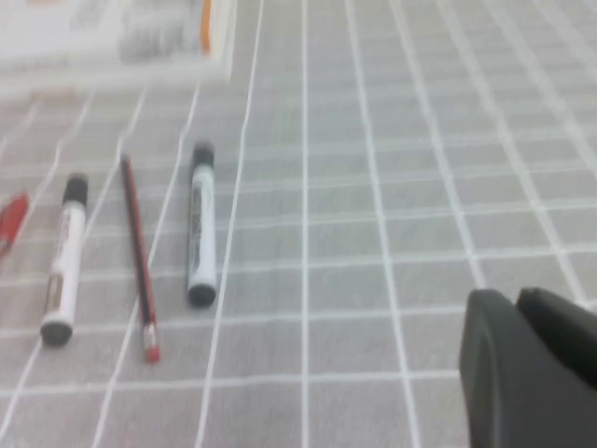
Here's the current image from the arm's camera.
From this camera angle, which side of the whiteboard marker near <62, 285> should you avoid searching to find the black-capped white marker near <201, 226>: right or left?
left
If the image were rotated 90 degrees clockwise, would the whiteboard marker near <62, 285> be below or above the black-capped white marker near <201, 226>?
above
